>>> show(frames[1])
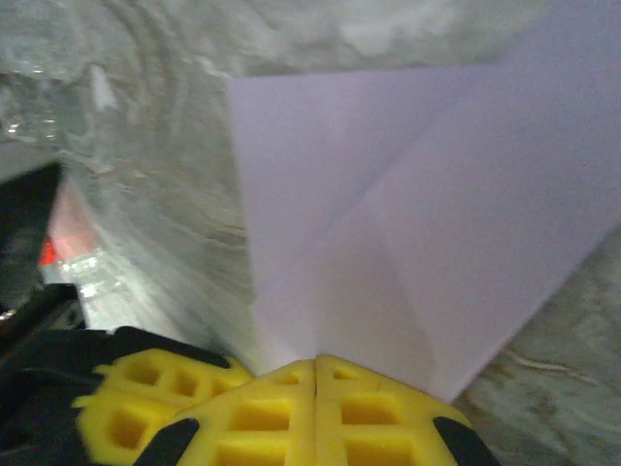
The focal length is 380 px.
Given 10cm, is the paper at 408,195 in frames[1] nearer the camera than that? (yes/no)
yes
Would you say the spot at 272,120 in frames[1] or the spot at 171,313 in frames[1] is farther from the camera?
spot at 171,313 in frames[1]
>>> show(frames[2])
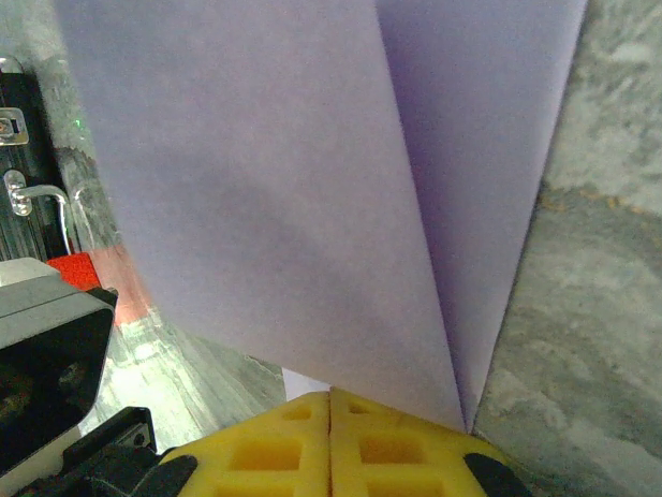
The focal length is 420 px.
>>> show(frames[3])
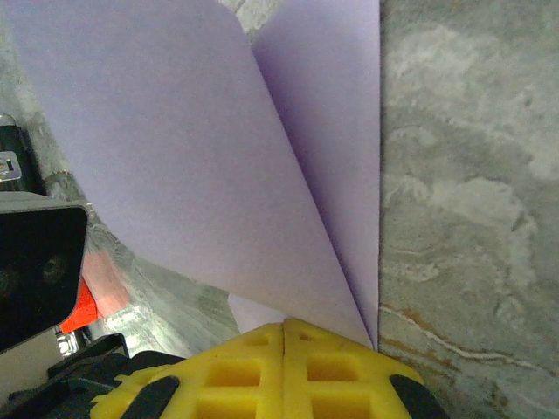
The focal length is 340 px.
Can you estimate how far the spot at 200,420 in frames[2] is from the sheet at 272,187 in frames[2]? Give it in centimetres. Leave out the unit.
16.4
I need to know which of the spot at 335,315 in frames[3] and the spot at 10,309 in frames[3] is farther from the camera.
spot at 10,309 in frames[3]
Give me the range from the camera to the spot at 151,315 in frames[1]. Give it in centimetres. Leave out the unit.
18.0
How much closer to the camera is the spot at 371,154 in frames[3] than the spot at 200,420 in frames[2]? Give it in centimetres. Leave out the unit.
13.5
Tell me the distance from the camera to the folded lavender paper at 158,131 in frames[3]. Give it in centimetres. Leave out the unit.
6.5
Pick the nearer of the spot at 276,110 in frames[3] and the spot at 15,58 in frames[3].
spot at 276,110 in frames[3]
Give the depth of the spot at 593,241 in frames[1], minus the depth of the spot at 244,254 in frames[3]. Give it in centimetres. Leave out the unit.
-2.5
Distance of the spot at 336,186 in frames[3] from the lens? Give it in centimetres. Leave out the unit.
6.9
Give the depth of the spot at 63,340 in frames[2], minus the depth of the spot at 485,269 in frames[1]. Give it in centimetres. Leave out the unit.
4.7
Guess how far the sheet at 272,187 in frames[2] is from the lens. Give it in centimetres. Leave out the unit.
7.1
